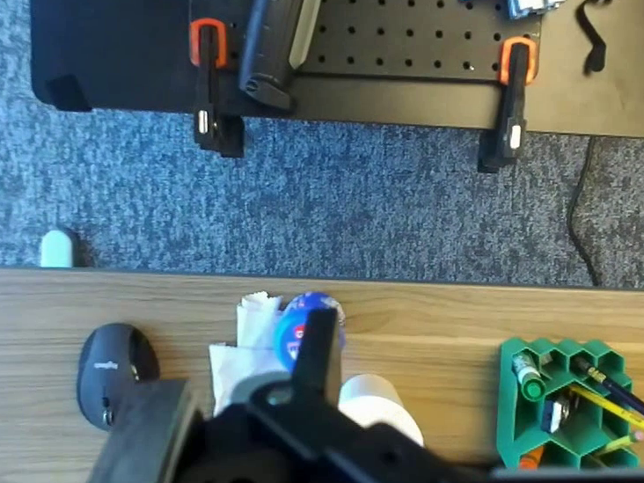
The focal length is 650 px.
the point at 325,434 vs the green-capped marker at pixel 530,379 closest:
The point at 325,434
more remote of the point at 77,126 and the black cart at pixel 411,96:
The point at 77,126
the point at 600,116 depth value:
22 inches
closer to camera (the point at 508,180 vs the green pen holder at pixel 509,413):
The green pen holder at pixel 509,413
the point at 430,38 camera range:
22 inches
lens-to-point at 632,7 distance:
21 inches
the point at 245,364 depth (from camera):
24 inches
